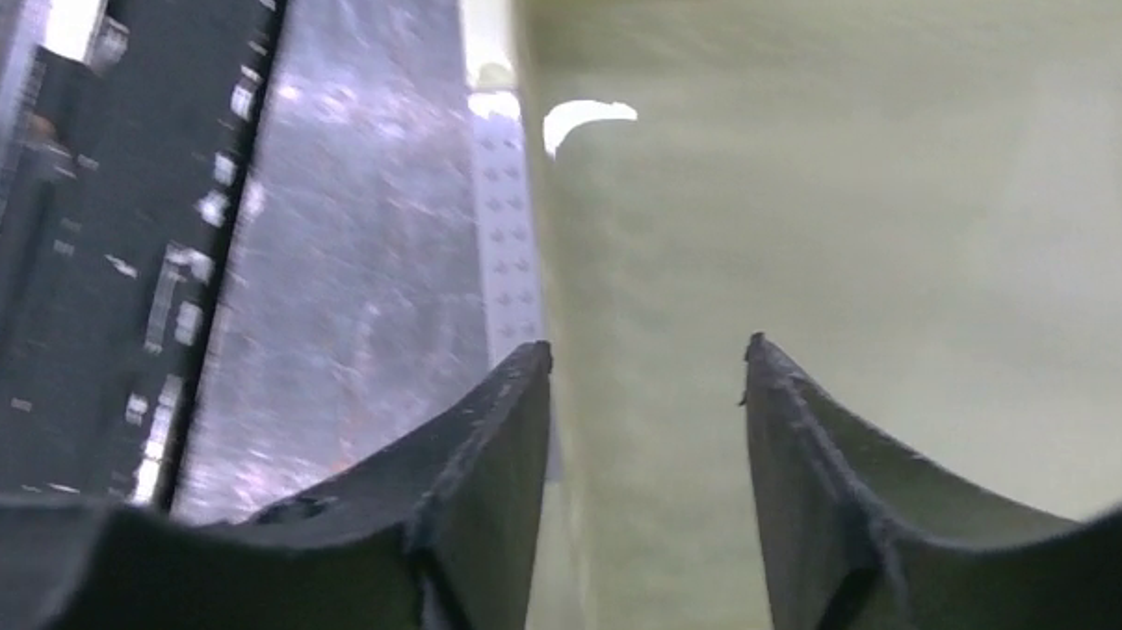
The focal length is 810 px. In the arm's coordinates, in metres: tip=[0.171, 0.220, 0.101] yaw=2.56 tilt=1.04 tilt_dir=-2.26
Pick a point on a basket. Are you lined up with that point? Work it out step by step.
Basket: at (957, 101)
Where the gripper would land, going straight down: (594, 367)
Gap right in the picture ≈ 0.123 m
Gap up in the picture ≈ 0.089 m
Picture right, in the arm's axes = (cos(yaw), sin(yaw)) = (cos(2.56), sin(2.56)) = (-0.836, 0.549)
Picture up, in the arm's axes = (-sin(yaw), cos(yaw)) = (-0.549, -0.836)
Move = gap right × picture right + gap up × picture up = 0.123 × (-0.836, 0.549) + 0.089 × (-0.549, -0.836) = (-0.152, -0.007) m
New position = tip + move = (0.171, 0.220) + (-0.152, -0.007) = (0.019, 0.213) m
Distance to move = √((-0.152)² + (-0.007)²) = 0.152 m
Lined up (within 0.02 m)? 0.152 ≥ 0.02, so no
